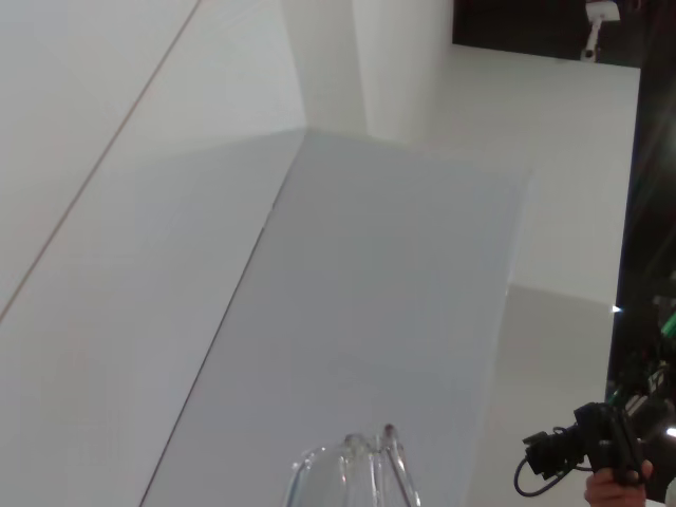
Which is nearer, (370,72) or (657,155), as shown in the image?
(370,72)

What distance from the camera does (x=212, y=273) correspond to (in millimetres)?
910

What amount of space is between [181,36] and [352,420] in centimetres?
53.3

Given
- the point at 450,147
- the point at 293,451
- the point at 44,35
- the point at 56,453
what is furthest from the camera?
the point at 450,147

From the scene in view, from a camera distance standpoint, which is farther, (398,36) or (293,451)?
(398,36)

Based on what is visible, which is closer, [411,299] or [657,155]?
[411,299]

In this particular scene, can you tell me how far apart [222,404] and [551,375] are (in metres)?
1.506

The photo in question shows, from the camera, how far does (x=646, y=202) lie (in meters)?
4.903

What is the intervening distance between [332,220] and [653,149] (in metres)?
4.062

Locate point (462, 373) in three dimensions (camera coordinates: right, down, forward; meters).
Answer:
(0.184, 0.165, 0.909)

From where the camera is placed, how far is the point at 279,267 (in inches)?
40.10

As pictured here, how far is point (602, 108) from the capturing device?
281.9cm

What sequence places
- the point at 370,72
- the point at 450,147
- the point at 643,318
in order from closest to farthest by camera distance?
1. the point at 370,72
2. the point at 450,147
3. the point at 643,318

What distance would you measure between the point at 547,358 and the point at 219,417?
1540 mm

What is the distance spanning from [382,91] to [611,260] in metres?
1.072

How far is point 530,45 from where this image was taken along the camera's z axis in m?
3.126

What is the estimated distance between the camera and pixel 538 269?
93.01 inches

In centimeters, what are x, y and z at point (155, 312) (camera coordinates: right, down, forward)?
(-21.2, 6.7, 77.9)

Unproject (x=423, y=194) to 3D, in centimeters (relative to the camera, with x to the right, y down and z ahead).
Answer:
(15.5, -10.4, 108.8)

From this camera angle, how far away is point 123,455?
766 millimetres

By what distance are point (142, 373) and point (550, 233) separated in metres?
1.995

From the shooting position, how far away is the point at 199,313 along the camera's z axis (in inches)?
35.07

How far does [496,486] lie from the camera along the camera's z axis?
75.83 inches
